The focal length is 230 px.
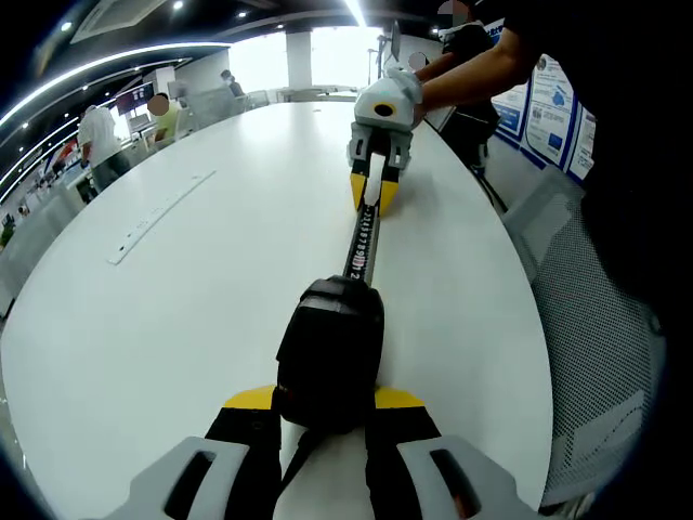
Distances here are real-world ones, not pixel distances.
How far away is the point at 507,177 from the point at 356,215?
7.354ft

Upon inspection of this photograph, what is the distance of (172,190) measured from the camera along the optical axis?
406 millimetres

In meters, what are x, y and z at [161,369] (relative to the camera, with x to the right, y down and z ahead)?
(-0.166, 0.090, 0.156)

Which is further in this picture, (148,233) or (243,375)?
(148,233)

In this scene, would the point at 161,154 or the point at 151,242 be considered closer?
the point at 151,242

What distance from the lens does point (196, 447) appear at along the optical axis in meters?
0.047

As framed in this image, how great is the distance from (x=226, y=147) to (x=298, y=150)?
28.1 centimetres

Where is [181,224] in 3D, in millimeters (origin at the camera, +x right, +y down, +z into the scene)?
(-254, -79, 305)

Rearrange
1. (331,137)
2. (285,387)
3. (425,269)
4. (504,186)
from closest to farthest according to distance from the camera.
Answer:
(285,387), (425,269), (331,137), (504,186)

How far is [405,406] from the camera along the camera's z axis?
8.4 centimetres

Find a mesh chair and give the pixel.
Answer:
[601,347]

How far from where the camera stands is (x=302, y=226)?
11.15 inches

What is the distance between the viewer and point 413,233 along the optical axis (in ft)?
0.901

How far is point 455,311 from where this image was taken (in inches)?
7.83

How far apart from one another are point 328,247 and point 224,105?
1.824 m

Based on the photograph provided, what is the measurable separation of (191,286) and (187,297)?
15mm

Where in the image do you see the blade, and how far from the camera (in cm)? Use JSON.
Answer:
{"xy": [363, 244], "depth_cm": 25.5}

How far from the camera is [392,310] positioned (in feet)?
0.664

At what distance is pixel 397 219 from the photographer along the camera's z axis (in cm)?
29.3
